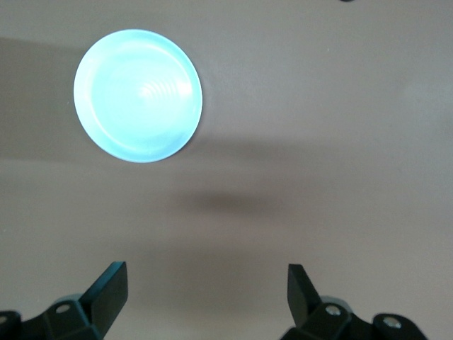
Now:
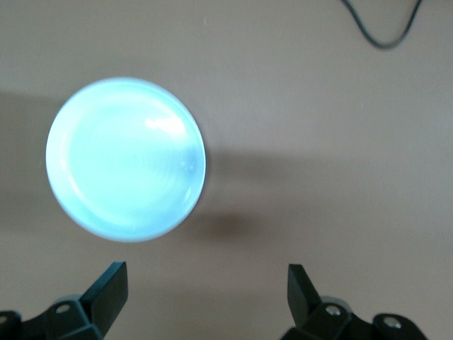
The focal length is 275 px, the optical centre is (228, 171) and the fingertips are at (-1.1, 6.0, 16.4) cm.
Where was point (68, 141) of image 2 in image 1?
[91, 82]
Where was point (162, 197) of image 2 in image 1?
[168, 129]
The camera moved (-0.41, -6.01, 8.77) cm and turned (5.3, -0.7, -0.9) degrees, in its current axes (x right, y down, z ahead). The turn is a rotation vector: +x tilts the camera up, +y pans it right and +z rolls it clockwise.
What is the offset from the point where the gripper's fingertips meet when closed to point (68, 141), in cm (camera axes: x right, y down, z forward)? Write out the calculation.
In image 1: (91, 82)
Lens distortion: small
With the camera's turn undone = (91, 82) rotated by (-5.3, 0.7, 0.9) degrees = (100, 108)
Shift in y = 108 - 141 = -33 px
Pixels from centre = 108 - 171 = -63 px
Depth = (focal length * move down - pixels from centre * move ahead) / shift = (275 * (-6.01) - (-63) * 8.77) / (-33) = (-1652.75 - (-552.51)) / (-33) = -1100.24 / (-33) = 33.3 cm
Right of the camera ~ -19.6 cm
Down from the camera ~ -3.6 cm
Offset = (right, down, depth) - fingertips = (-19.6, -3.6, 33.3) - (-1.1, 6.0, 16.4) = (-18.5, -9.6, 16.9) cm
Between the fingers? no
